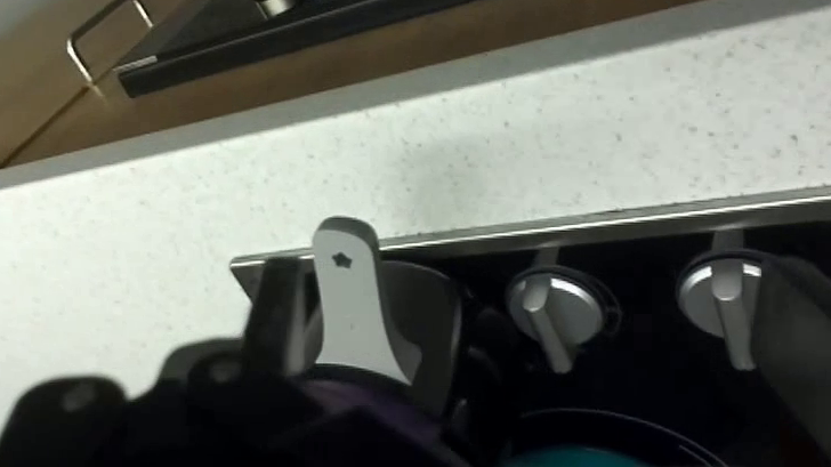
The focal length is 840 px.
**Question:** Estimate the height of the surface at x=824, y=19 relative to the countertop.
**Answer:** It's 0.0 cm up.

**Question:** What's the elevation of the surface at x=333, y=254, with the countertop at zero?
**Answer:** It's 7.4 cm up.

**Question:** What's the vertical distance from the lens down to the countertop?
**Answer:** It's 26.9 cm up.

